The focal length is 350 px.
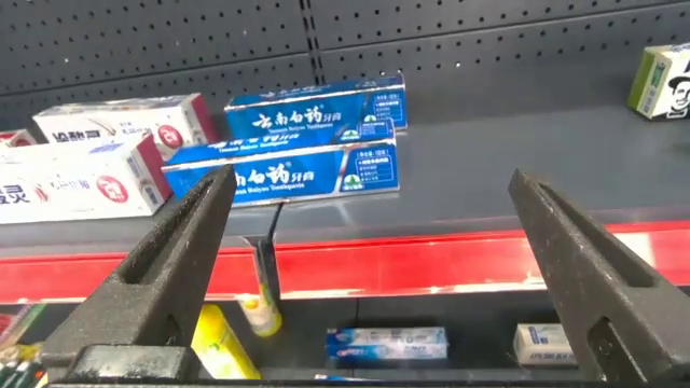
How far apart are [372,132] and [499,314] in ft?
1.770

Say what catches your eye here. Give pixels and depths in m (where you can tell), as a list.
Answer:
- blue boxes [297, 171]: 0.272 m
- yellow bottle [221, 345]

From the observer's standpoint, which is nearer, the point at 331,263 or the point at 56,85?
the point at 331,263

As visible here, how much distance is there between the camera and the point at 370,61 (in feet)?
1.518

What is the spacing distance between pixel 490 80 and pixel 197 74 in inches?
15.37

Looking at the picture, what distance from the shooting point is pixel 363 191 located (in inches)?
11.03

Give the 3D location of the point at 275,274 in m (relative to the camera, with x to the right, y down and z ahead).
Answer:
(-0.052, 0.058, 0.265)

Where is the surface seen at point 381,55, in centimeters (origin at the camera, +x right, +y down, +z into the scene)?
(4.9, -18.6, 45.7)

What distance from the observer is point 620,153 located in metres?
0.275

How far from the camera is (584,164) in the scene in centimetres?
27.1

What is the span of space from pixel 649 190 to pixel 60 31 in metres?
0.675

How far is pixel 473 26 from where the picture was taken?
16.85 inches

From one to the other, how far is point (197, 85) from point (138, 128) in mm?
167

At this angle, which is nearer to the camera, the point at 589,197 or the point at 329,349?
the point at 589,197

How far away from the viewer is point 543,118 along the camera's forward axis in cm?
33.8

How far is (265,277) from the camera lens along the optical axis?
266 millimetres

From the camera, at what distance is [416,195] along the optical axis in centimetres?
26.9

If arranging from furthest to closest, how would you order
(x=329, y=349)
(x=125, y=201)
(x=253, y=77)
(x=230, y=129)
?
(x=329, y=349), (x=253, y=77), (x=230, y=129), (x=125, y=201)
